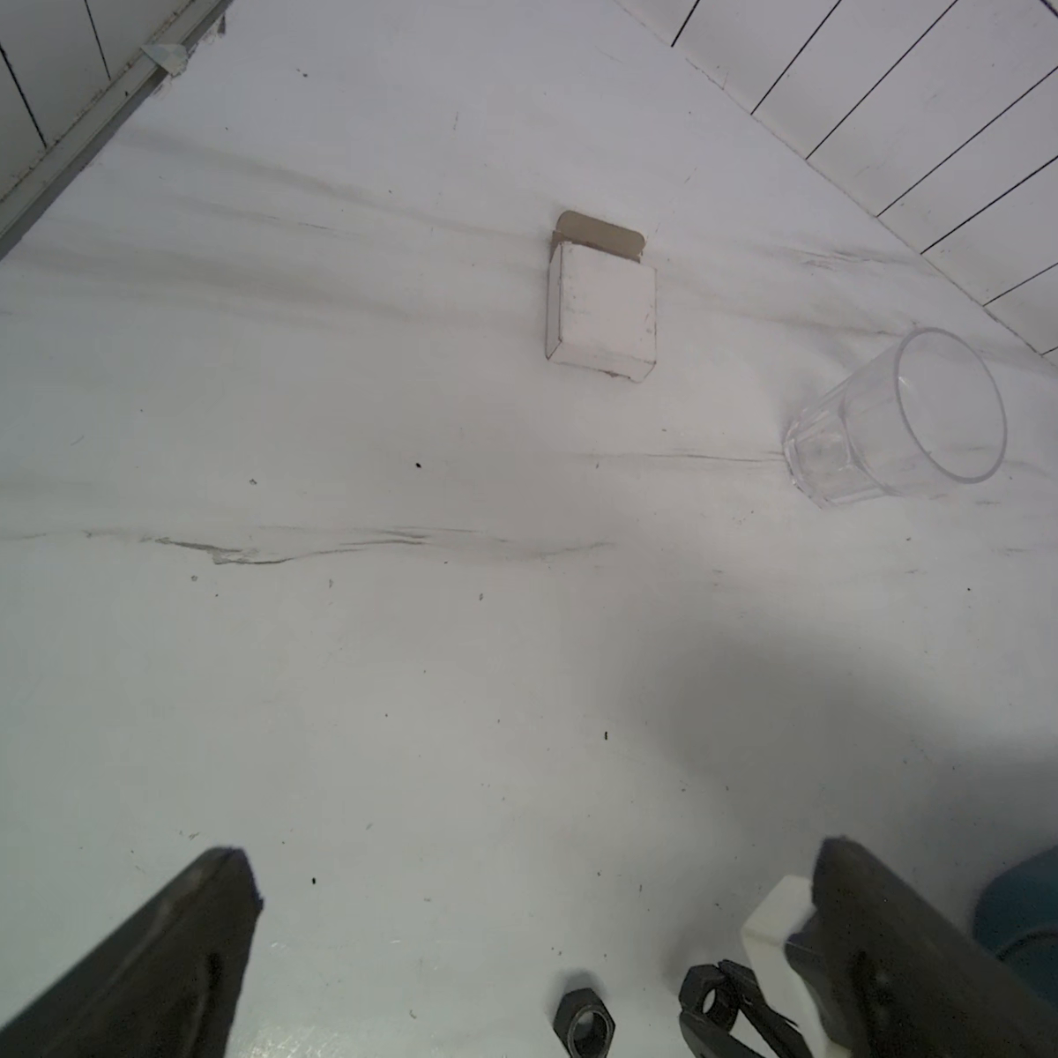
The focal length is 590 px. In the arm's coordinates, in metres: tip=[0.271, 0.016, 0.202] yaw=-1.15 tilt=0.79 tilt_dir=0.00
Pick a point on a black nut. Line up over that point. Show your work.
Black nut: at (584, 1023)
Spot straight below the gripper: (351, 751)
Gap right in the image: about 0.110 m
Gap up in the image: about -0.115 m
Image right, in the arm's axes = (cos(yaw), sin(yaw)) = (cos(-1.15), sin(-1.15)) = (0.408, -0.913)
Image up, in the arm's axes = (-sin(yaw), cos(yaw)) = (0.913, 0.408)
Move = gap right * image right + gap up * image up = 0.110 * (0.408, -0.913) + (-0.115) * (0.913, 0.408) = (-0.060, -0.147) m
New position = tip + move = (0.271, 0.016) + (-0.060, -0.147) = (0.211, -0.131) m
Distance to move = sqrt((-0.060)^2 + (-0.147)^2) = 0.159 m
Lined up to begin with (within 0.02 m)? 0.159 >= 0.02, so no
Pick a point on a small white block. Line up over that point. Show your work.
Small white block: at (601, 288)
Spot straight below the gripper: (351, 751)
Gap right in the image: about 0.123 m
Gap up in the image: about 0.232 m
Image right, in the arm's axes = (cos(yaw), sin(yaw)) = (cos(-1.15), sin(-1.15)) = (0.408, -0.913)
Image up, in the arm's axes = (-sin(yaw), cos(yaw)) = (0.913, 0.408)
Move = gap right * image right + gap up * image up = 0.123 * (0.408, -0.913) + 0.232 * (0.913, 0.408) = (0.262, -0.018) m
New position = tip + move = (0.271, 0.016) + (0.262, -0.018) = (0.533, -0.002) m
Distance to move = sqrt(0.262^2 + (-0.018)^2) = 0.263 m
Lined up to begin with (within 0.02 m)? 0.263 >= 0.02, so no
